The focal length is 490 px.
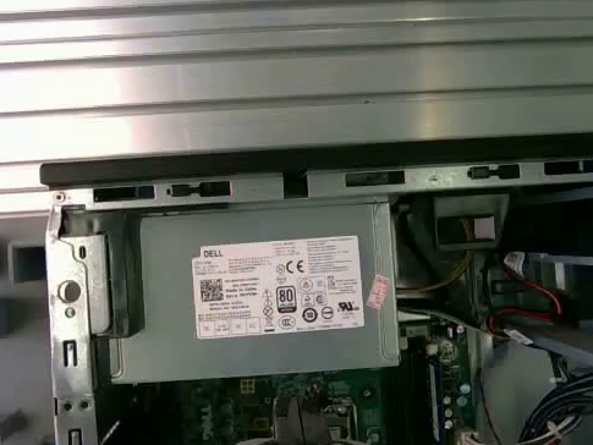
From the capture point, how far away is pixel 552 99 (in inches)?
15.88

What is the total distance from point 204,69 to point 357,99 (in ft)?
0.41

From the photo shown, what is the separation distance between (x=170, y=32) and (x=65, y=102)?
100 millimetres

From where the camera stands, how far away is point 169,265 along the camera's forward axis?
21.8 centimetres

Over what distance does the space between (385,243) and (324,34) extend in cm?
23.0

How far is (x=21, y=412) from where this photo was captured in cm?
35.4

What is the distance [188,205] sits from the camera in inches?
8.42

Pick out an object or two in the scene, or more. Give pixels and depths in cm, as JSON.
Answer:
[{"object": "power-supply box", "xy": [257, 295], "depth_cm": 22.2}]

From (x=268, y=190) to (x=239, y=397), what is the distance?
0.20 m

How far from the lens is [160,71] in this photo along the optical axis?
378 mm

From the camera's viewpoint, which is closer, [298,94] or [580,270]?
[580,270]

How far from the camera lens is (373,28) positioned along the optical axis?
15.50 inches

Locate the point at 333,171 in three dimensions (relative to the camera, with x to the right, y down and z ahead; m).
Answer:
(0.016, -0.022, 0.217)

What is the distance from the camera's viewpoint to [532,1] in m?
0.41

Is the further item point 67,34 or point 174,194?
point 67,34

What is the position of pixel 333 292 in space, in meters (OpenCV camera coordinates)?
(0.017, 0.032, 0.224)

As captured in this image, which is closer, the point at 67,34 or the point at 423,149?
the point at 423,149

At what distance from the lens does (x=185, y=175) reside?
20.9 centimetres
